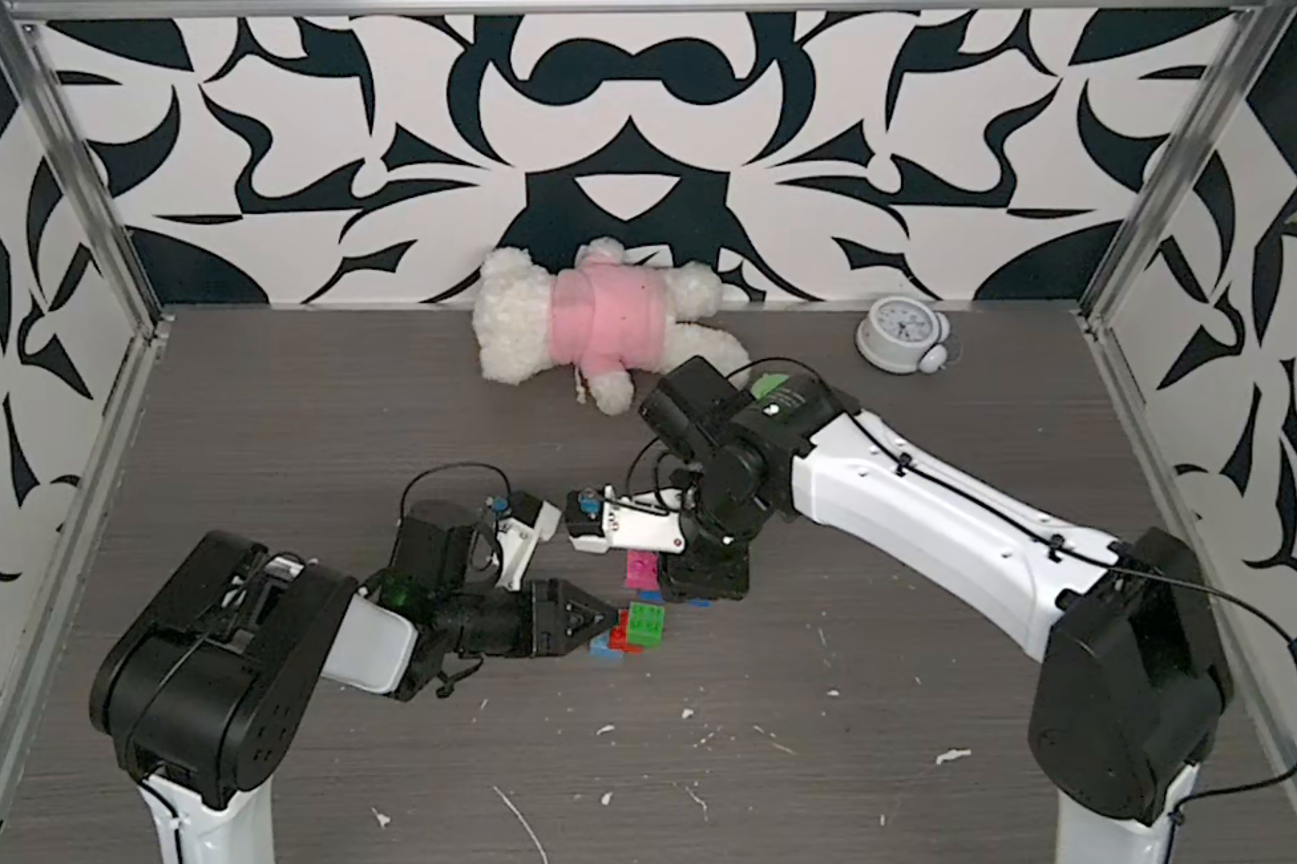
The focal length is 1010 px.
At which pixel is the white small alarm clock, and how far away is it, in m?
(905, 335), 1.160 m
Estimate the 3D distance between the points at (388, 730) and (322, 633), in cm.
38.9
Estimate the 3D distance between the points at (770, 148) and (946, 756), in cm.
64.6
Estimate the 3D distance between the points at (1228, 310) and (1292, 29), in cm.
27.2
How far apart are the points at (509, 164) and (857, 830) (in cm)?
75.4
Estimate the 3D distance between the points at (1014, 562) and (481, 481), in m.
0.41
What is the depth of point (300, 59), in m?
1.02
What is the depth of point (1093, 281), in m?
1.25
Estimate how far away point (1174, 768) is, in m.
0.52
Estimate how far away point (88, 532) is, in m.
1.08
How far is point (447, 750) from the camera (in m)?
0.89
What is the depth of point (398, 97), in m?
1.06
